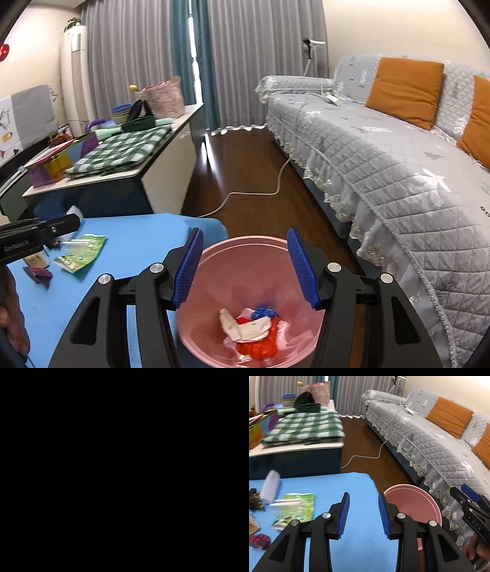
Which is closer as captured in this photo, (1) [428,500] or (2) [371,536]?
(2) [371,536]

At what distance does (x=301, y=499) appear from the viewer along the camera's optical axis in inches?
9.05

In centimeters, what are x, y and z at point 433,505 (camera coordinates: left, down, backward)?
(-25.1, 12.4, -35.3)

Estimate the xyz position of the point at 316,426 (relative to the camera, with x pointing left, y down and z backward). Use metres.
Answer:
(0.170, -0.151, -0.291)

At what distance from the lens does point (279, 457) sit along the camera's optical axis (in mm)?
212

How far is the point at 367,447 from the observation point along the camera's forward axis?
1088 mm

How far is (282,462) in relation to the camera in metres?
0.23

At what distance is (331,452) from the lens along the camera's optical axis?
26.8 cm

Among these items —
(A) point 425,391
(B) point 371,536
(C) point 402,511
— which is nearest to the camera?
(B) point 371,536

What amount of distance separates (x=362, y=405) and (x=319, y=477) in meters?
2.00

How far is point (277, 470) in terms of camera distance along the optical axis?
9.13 inches

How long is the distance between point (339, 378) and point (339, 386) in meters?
0.16

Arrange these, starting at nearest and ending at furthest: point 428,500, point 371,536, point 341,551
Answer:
point 341,551
point 371,536
point 428,500

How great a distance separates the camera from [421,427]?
0.62m

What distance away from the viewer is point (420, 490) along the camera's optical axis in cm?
39.2

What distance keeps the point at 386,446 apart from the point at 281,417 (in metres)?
0.94

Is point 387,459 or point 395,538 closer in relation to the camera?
point 395,538

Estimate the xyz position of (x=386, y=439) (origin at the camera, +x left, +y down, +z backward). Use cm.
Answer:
(-16.8, -33.4, -100.1)

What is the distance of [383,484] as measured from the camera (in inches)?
29.52

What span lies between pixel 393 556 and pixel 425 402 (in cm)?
168.2

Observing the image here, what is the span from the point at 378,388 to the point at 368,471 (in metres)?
1.83

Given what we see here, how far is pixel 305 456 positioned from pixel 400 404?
1765 mm

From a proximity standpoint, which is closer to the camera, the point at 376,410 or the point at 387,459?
the point at 387,459
